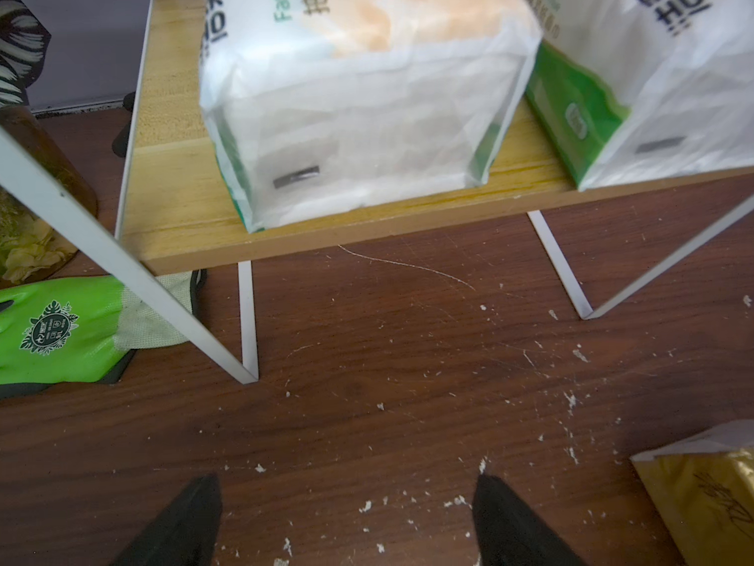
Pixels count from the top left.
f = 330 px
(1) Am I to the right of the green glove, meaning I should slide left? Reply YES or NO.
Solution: YES
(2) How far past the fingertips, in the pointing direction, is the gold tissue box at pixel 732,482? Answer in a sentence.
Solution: In the pointing direction, the distance still to close between the jaws and the gold tissue box at pixel 732,482 is 4.9 centimeters.
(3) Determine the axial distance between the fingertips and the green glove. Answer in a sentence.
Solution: The remaining forward travel before the fingers are even with the green glove is 16.0 centimeters.
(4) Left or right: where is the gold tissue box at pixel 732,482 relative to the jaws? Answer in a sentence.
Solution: Horizontally, the gold tissue box at pixel 732,482 is offset from the gripper to the right.
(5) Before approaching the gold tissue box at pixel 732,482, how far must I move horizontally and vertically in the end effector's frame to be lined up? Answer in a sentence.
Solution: The in-plane displacement from the gripper axis to the gold tissue box at pixel 732,482 amounts to 20.2 centimeters right and 7.1 centimeters down.
